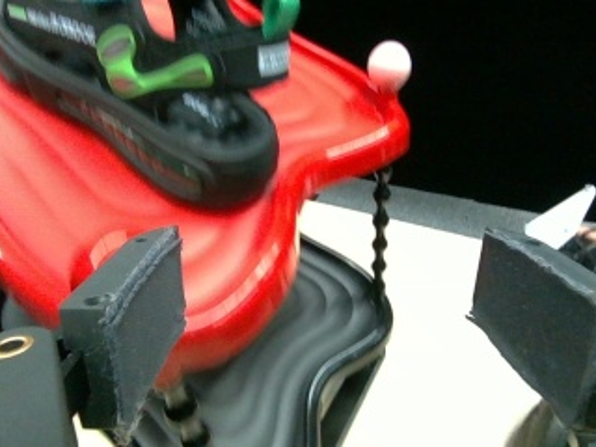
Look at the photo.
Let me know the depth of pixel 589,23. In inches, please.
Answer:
About 43.0 in.
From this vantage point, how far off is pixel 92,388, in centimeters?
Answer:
Roughly 6.8 cm from the viewpoint.
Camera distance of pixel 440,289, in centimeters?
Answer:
Looks like 58.5 cm.
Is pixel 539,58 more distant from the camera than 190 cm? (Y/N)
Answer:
N.
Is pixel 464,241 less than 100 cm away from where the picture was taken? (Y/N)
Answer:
Y.
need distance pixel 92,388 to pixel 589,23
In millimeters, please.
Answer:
1432 mm
